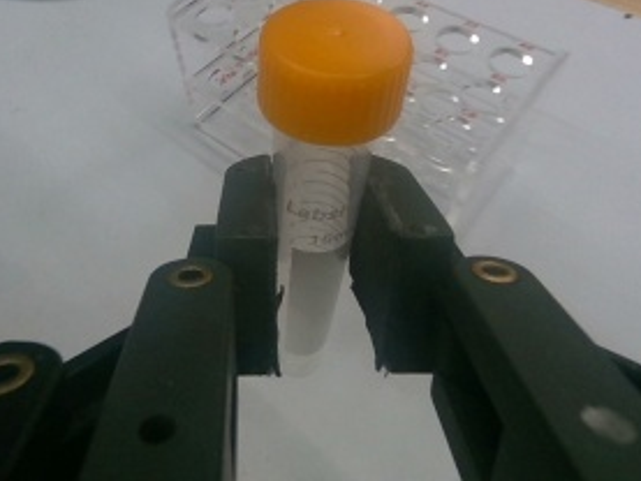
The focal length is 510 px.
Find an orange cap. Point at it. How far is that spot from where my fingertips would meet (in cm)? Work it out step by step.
Where the fingertips would meet: at (317, 232), depth: about 11.2 cm
Orange cap: at (336, 47), depth: about 6.5 cm
Ahead = object depth - fingertip depth = 6.5 - 11.2 = -4.7 cm
Right of the fingertips: about -0.1 cm
Down from the fingertips: about -2.7 cm
Total distance = sqrt(ahead^2 + right^2 + down^2) = sqrt((-4.7)^2 + (-0.1)^2 + (-2.7)^2) = 5.4 cm
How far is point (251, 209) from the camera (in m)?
0.083
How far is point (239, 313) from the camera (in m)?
0.078
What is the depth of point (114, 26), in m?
0.341
